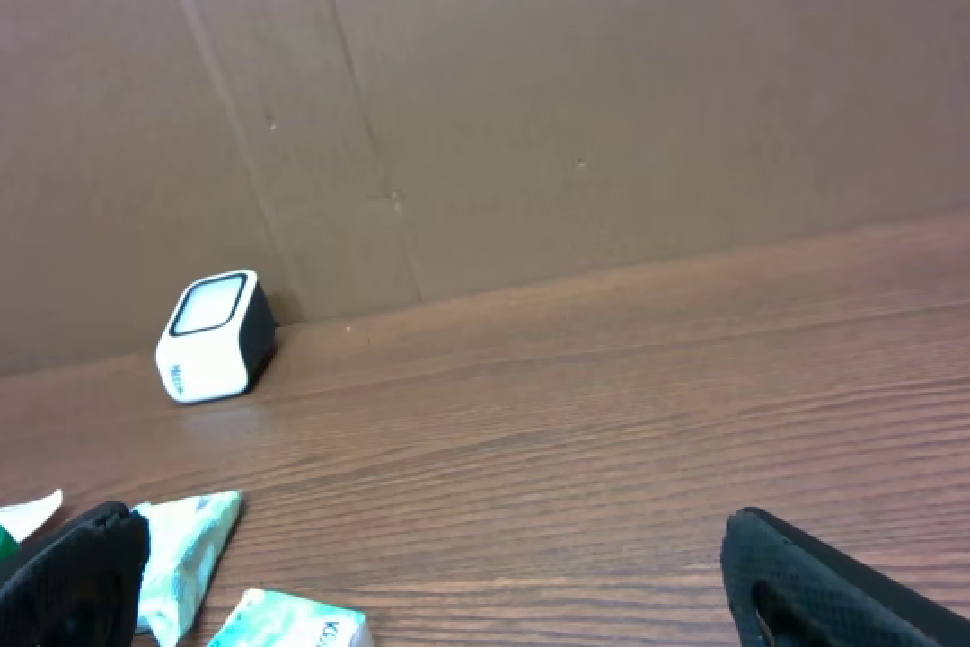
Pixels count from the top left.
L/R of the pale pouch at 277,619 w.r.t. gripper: Left
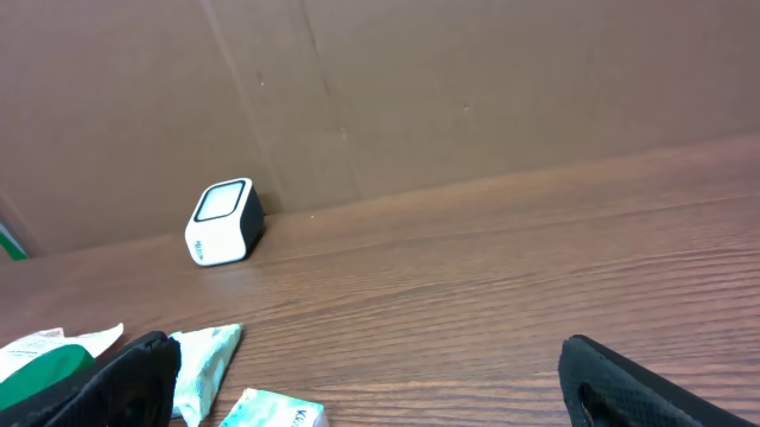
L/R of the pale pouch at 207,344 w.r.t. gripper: Left
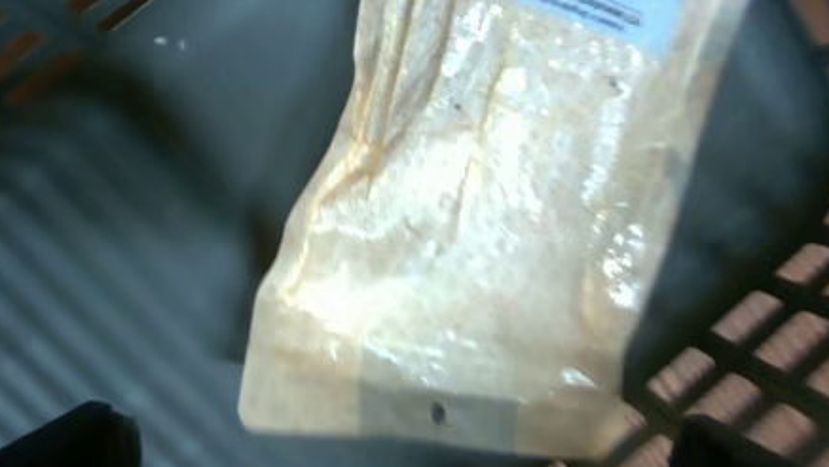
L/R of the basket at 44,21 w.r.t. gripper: Left
